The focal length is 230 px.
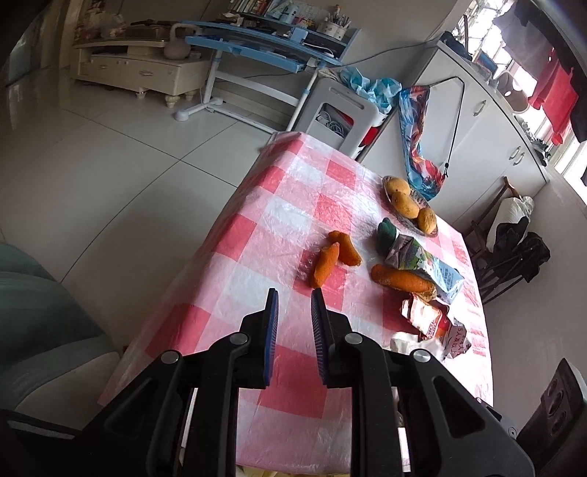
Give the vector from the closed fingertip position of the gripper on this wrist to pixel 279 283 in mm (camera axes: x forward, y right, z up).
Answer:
(73, -12, -6)

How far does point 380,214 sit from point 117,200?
2.657ft

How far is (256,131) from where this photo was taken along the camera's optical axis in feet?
4.016

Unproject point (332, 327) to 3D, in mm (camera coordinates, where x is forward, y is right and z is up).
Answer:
(86, 16, -36)

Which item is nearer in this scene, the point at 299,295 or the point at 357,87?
the point at 299,295

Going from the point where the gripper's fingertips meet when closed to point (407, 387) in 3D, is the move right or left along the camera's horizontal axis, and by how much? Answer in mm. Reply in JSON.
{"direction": "right", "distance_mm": 39}

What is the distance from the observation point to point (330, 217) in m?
0.293

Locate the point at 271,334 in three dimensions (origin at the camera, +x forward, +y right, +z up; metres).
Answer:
(0.083, -0.008, -0.037)

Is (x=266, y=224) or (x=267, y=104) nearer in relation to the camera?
(x=266, y=224)

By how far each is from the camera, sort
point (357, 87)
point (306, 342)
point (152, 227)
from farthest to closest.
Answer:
point (357, 87) > point (152, 227) > point (306, 342)

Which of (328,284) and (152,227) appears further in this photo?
(152,227)

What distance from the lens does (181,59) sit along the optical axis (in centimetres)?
88.5

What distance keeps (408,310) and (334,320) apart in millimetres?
165

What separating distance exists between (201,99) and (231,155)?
2.038 ft

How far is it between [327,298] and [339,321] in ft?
0.420

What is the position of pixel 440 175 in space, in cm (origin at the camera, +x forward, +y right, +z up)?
(103.4, 83.0, 35.1)

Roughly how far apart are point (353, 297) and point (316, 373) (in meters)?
0.093

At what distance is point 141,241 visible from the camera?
585 mm

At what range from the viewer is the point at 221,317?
0.533ft

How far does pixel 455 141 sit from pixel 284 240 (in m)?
1.225

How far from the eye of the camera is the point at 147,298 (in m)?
0.501

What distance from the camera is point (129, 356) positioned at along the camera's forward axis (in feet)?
0.425

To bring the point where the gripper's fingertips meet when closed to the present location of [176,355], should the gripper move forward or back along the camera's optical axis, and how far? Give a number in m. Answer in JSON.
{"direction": "back", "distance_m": 0.066}

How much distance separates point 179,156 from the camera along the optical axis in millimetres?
862

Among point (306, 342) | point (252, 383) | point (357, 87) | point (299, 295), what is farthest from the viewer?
point (357, 87)

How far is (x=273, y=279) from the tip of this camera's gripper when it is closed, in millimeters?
76

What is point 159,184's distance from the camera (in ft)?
2.406
